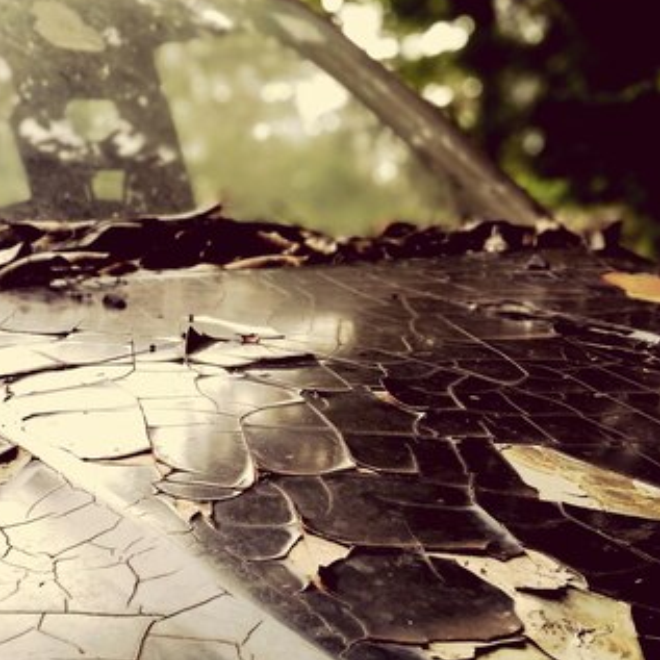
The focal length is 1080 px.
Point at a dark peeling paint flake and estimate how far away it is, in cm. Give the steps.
Position in the image: (419, 598)
Edges: (323, 577), (521, 623)
Size in pixels = sqrt((521 - 323)^2 + (623 - 577)^2) = 203 px
Real size: about 5.0 cm
Depth = focal length * real size / size in pixels = 1080 * 5.0 / 203 = 26.6 cm
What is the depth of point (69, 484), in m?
0.304
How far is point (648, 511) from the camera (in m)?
0.315
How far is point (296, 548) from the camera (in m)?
0.281
